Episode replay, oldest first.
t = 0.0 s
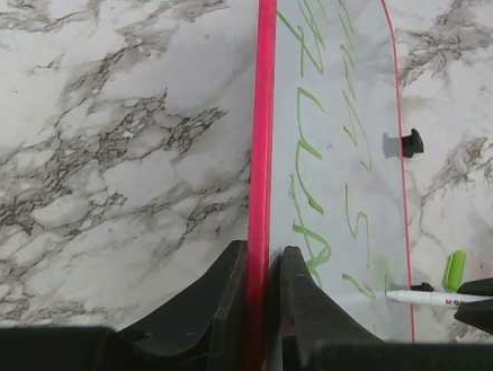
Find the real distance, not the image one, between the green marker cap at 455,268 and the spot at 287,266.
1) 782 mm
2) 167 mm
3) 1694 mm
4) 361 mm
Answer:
4
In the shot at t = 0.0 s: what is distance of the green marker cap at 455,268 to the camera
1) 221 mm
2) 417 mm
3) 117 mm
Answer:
2
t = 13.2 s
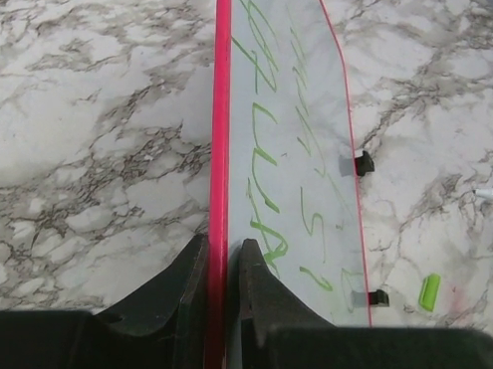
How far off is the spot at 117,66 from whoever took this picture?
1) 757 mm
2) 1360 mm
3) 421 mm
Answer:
3
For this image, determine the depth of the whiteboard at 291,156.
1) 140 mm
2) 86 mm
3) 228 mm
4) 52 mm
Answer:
3
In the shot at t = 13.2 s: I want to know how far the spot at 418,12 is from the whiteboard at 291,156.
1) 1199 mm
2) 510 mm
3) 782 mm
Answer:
2
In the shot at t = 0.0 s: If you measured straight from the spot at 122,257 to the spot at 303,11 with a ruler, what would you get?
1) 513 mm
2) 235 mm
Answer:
2
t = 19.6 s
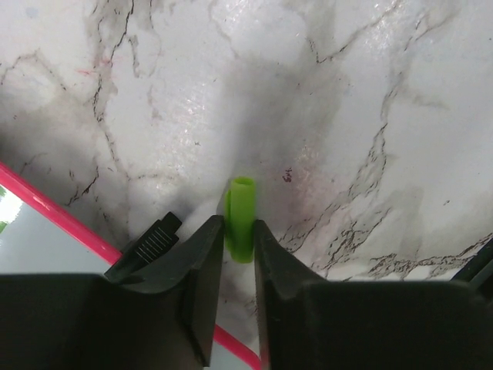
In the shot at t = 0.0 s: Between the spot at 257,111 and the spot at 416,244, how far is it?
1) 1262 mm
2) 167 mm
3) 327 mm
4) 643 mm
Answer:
3
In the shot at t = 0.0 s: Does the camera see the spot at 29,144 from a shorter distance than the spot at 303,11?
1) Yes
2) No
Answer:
2
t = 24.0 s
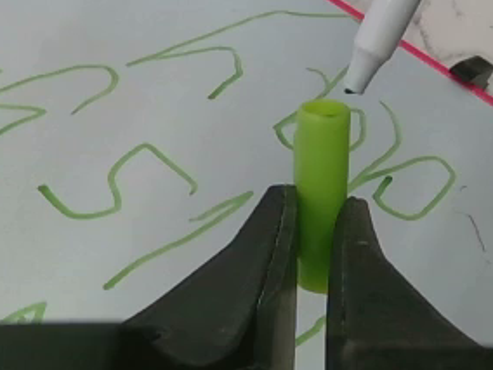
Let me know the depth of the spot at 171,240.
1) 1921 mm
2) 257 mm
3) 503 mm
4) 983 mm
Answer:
2
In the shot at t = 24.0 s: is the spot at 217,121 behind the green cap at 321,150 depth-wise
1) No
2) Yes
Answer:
2
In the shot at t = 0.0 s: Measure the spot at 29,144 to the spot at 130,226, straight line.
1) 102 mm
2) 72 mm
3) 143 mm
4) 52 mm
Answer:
1
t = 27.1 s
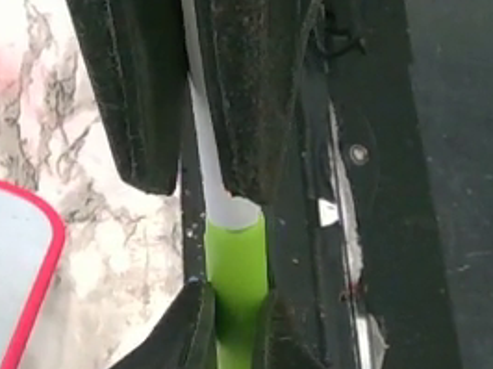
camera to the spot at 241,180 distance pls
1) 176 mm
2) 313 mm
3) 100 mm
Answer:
3
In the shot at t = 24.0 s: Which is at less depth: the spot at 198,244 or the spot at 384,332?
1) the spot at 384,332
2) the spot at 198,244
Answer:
1
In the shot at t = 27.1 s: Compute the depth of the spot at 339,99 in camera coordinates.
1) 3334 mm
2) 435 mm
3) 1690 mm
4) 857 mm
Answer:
2
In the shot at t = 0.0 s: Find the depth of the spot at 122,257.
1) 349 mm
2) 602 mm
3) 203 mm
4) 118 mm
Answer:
1
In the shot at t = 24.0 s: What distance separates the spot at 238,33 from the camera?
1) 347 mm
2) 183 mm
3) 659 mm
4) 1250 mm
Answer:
1
